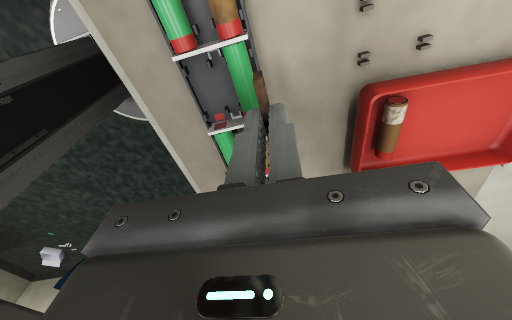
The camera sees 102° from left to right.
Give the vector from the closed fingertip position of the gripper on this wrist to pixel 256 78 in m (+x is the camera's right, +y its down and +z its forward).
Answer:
(-0.008, -0.020, -0.021)

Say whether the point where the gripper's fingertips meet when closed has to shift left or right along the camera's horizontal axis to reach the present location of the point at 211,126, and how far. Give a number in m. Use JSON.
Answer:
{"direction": "left", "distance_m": 0.053}

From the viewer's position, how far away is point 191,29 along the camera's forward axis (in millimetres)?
156

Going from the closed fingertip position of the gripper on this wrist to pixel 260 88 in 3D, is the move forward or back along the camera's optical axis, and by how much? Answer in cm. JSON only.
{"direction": "back", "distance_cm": 2.0}

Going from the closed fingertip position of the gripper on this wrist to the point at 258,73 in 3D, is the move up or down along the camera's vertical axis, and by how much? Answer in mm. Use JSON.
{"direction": "up", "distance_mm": 26}

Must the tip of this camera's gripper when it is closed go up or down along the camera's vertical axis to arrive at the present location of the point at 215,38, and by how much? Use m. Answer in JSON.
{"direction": "up", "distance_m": 0.068}

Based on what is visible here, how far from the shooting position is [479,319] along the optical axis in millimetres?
33

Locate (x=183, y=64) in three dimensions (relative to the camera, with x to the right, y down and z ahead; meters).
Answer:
(-0.062, -0.082, 0.180)

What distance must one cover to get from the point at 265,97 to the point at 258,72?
0.059 feet

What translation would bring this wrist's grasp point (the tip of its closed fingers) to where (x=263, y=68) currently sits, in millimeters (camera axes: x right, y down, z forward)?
(-2, -52, 37)

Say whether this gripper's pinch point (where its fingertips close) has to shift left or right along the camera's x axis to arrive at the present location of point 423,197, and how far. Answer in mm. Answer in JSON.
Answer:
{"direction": "right", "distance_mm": 33}

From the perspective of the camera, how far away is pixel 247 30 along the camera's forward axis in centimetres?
16.0

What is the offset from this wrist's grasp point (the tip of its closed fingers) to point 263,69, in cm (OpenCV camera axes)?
(-0.2, -5.1, 3.7)

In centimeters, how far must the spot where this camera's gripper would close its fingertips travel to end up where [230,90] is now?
6.6

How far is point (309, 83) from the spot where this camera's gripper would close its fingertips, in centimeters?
7.5

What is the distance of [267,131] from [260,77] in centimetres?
3.7

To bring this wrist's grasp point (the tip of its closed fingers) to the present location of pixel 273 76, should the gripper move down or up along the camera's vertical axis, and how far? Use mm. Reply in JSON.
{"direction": "up", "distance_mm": 46}

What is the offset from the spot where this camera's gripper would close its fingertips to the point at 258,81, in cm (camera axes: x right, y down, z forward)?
(-0.7, -1.8, -2.3)

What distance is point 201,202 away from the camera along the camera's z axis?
7.0 cm
